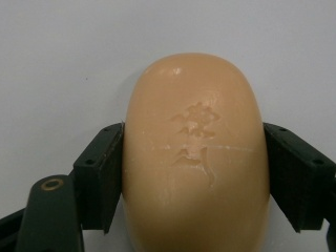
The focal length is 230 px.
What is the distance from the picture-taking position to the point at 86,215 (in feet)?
0.227

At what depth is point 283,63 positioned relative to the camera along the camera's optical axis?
0.127m

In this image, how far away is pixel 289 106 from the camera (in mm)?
118

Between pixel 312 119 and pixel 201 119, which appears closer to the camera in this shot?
pixel 201 119

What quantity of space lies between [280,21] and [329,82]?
47mm

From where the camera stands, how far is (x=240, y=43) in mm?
131

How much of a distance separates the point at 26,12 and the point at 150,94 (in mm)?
112

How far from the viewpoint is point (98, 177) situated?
0.066 m

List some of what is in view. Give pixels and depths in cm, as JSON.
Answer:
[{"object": "peach soap bar", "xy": [195, 157], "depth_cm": 7.4}]

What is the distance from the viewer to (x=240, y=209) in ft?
0.238

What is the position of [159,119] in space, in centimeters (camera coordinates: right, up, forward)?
(-0.3, 0.2, 8.1)

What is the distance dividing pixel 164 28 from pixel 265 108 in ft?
0.241

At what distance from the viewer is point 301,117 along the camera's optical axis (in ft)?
0.382

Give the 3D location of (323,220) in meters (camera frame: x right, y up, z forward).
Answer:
(0.048, -0.029, 0.069)

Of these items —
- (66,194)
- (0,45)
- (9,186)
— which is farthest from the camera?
(0,45)

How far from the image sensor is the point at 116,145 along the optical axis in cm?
8.0

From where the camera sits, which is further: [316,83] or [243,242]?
[316,83]

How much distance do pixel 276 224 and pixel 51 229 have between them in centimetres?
9.0
